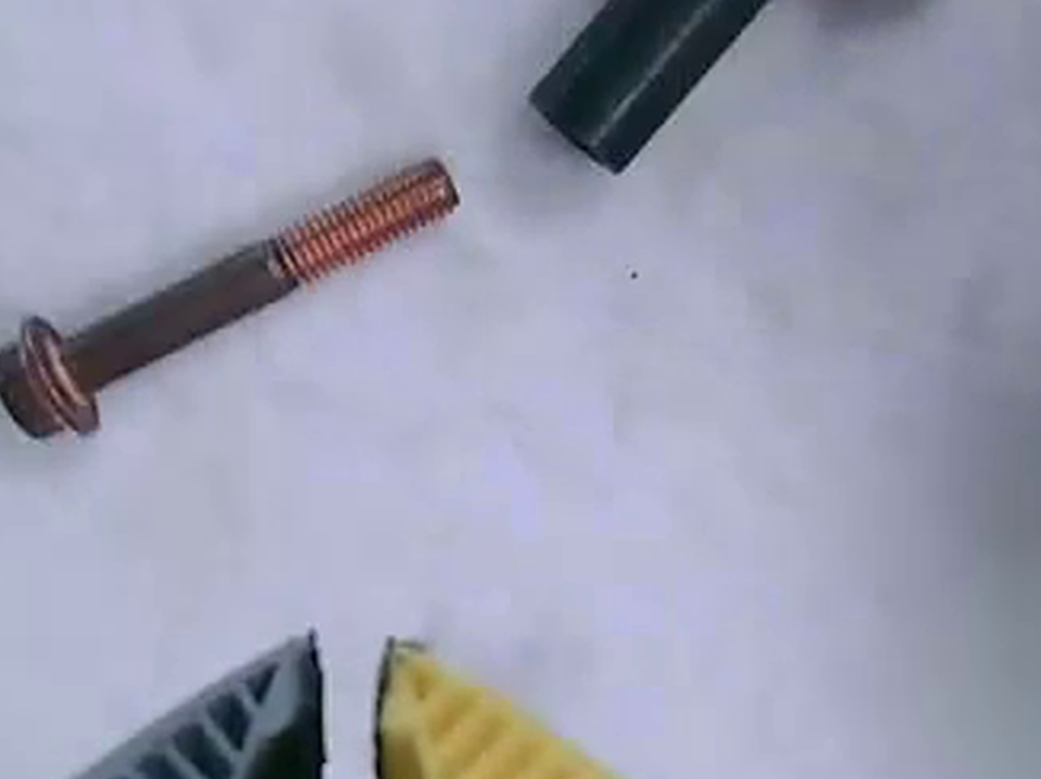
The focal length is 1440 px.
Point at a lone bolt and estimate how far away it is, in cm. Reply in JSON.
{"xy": [225, 298], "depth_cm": 23.9}
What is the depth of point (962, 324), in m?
0.229
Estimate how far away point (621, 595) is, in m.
0.241
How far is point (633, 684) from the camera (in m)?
0.242
